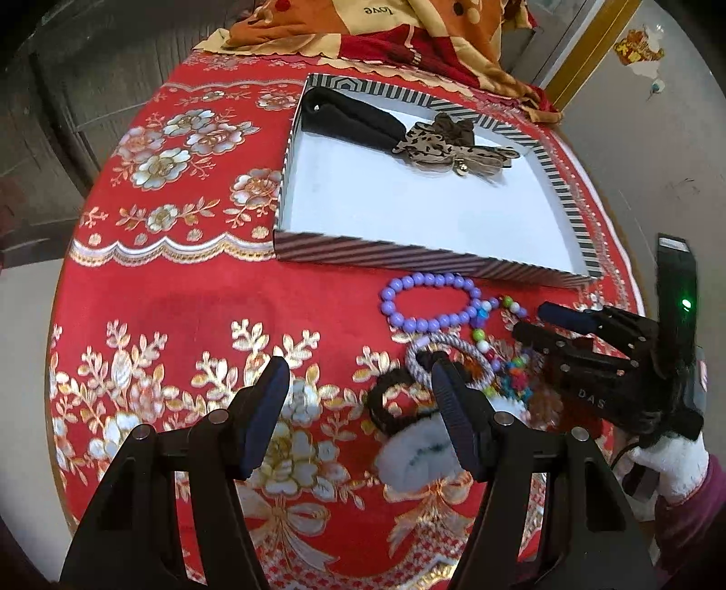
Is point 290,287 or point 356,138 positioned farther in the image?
point 356,138

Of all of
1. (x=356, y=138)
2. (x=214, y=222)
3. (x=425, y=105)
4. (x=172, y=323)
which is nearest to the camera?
(x=172, y=323)

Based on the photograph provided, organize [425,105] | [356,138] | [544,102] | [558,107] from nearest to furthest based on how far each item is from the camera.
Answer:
[356,138]
[425,105]
[544,102]
[558,107]

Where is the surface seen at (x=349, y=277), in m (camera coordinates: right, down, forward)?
(-0.007, -0.013, 0.196)

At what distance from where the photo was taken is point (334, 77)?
0.242 m

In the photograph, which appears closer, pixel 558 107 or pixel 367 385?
pixel 367 385

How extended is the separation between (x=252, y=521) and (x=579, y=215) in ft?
1.435

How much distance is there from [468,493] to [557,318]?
0.166 meters

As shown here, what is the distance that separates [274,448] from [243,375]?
0.049m

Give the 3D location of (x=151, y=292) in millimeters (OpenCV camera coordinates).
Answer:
(-148, -3, 159)

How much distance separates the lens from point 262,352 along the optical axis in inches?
6.50

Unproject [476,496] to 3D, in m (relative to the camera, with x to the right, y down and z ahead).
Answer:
(0.088, 0.150, 0.156)

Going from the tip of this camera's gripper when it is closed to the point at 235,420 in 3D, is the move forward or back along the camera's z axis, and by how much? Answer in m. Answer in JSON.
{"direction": "back", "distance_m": 0.056}

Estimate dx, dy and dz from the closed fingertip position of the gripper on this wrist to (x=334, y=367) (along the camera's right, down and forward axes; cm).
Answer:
(-1.6, 1.0, 4.1)

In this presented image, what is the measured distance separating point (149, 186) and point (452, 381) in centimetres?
27.5

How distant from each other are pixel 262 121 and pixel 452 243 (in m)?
0.231

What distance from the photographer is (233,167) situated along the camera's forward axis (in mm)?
211

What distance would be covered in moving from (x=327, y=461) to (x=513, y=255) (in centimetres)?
24.1

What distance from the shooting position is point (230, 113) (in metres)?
0.238

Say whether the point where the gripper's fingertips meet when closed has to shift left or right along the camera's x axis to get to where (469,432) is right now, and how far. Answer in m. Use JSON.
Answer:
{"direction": "right", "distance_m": 0.034}

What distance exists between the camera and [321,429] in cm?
15.6

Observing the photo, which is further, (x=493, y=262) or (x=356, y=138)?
(x=356, y=138)

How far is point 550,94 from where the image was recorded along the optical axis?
0.573 metres

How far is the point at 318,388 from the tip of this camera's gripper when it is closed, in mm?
48

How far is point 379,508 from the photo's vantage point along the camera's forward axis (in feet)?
0.471

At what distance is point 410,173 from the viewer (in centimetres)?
24.7

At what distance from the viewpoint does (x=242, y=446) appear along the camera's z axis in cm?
6.7
